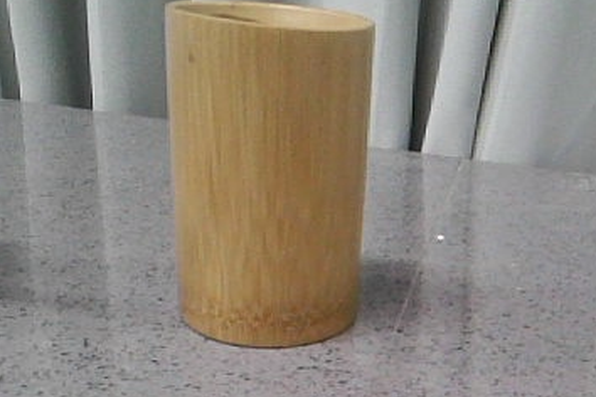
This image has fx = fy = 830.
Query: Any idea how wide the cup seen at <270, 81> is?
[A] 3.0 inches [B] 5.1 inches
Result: [A]
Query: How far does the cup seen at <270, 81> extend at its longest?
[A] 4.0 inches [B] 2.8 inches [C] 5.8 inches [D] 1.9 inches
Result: [C]
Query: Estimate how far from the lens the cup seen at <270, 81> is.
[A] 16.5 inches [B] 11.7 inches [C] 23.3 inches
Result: [B]
